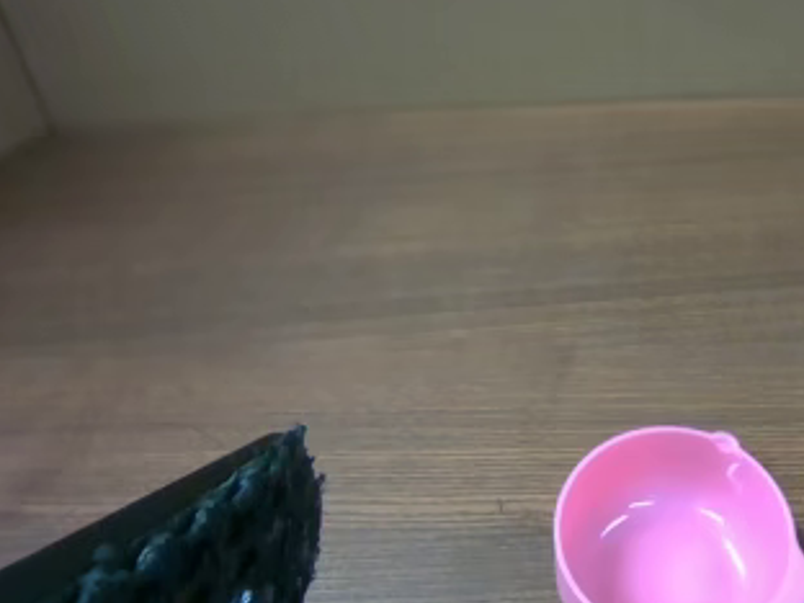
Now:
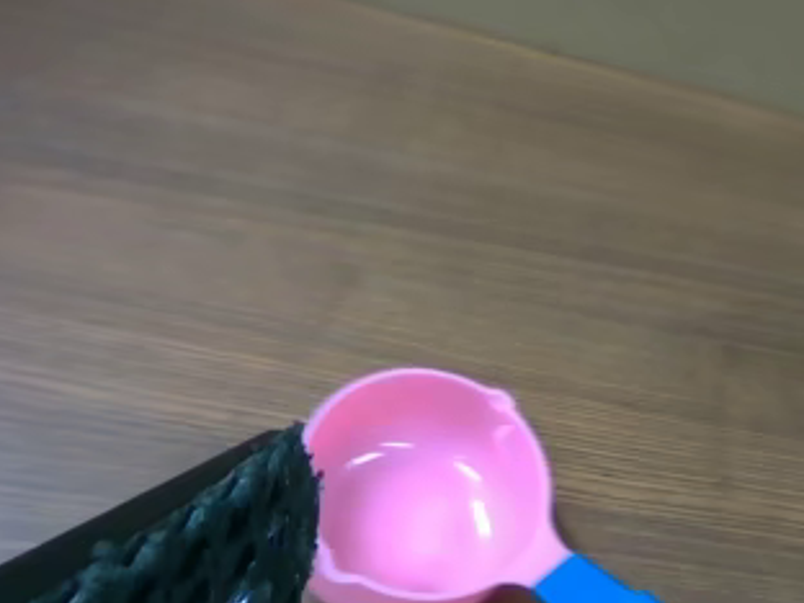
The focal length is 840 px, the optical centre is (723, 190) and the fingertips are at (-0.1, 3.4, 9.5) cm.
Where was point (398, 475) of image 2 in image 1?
[649, 532]
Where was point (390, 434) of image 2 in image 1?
[633, 495]
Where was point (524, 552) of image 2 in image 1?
[783, 584]
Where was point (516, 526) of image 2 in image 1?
[769, 560]
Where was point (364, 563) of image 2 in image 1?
out of view
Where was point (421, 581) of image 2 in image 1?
out of view
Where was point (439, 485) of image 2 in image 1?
[689, 534]
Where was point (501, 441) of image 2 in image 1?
[735, 481]
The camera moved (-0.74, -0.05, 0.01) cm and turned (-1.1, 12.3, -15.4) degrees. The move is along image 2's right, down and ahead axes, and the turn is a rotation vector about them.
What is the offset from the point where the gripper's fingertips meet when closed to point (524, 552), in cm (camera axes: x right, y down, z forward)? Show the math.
In image 1: (783, 584)
Lens distortion: small
Corrected for the turn = (783, 584) rotated by (1.1, -12.3, 15.4) degrees = (497, 550)
Parallax in x = 497 - 524 = -27 px
Pixels from centre = 497 - 723 = -226 px
Depth = (focal length * move right - pixels from centre * move ahead) / parallax = (840 * (-0.74) - (-226) * 0.01) / (-27) = (-621.6 - (-2.26)) / (-27) = -619.34 / (-27) = 22.9 cm
Right of the camera = (x - centre x) * depth / focal length = (524 - 723) * 22.9 / 840 = -5.4 cm
Down from the camera = (y - centre y) * depth / focal length = (552 - 190) * 22.9 / 840 = 9.9 cm
Offset = (right, down, depth) - fingertips = (-5.4, 9.9, 22.9) - (-0.1, 3.4, 9.5) = (-5.3, 6.5, 13.4) cm
Between the fingers? no
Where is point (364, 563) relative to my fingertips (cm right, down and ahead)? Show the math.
In image 1: out of view, so can't triangulate
Depth by eye ~ 24.7 cm
Right of the camera ~ -10.7 cm
Down from the camera ~ 11.1 cm
Offset = (right, down, depth) - fingertips = (-10.7, 11.1, 24.7) - (-0.1, 3.4, 9.5) = (-10.6, 7.7, 15.2) cm
Between the fingers? no
